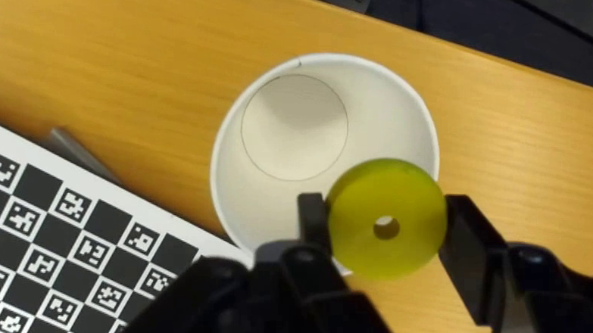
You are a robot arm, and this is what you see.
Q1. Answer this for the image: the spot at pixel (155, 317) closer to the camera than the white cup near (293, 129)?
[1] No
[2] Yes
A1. [2] Yes

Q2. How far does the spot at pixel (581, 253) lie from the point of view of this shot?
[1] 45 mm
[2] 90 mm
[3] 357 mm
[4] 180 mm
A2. [3] 357 mm

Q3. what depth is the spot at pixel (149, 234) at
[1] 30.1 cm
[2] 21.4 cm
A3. [1] 30.1 cm

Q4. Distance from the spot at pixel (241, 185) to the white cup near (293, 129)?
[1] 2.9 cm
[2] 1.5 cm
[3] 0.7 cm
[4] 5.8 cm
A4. [4] 5.8 cm

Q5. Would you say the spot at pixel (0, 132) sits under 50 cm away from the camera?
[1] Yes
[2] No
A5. [1] Yes

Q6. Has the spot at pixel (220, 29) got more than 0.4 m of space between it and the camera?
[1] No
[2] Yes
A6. [1] No

